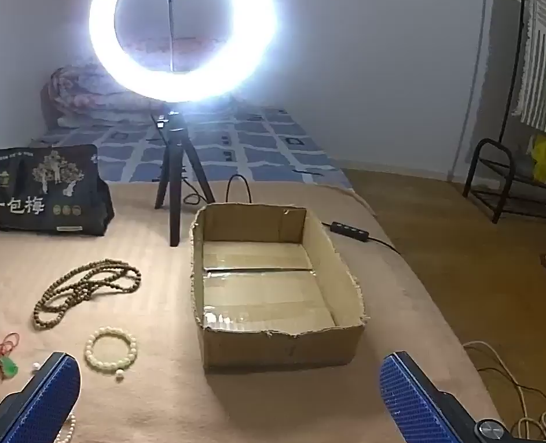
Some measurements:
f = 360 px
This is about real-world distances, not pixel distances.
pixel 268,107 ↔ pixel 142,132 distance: 0.75 metres
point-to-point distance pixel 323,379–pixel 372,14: 1.82 metres
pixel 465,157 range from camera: 2.04 metres
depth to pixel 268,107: 1.70 metres
